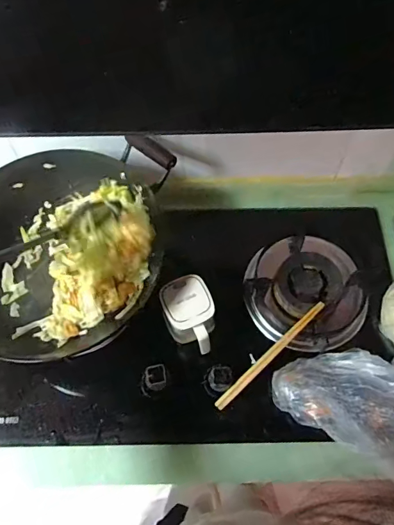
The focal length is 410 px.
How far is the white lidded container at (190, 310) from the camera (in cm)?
66.8
